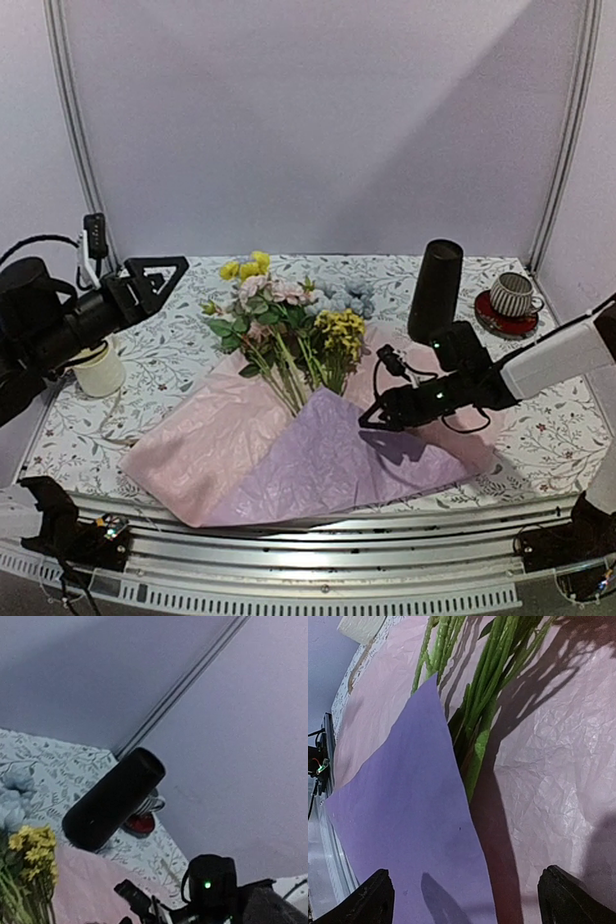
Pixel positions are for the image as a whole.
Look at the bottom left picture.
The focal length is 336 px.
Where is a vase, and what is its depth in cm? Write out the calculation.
Pixel: (113, 799)
Edges: (71, 842), (155, 758)
Size in pixels = sqrt((155 - 71)^2 + (842 - 758)^2) = 119 px
Real size: about 22.3 cm
Depth = focal length * real size / size in pixels = 336 * 22.3 / 119 = 63.0 cm
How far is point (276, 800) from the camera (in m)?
0.78
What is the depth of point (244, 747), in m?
0.85
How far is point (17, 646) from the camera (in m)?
0.62
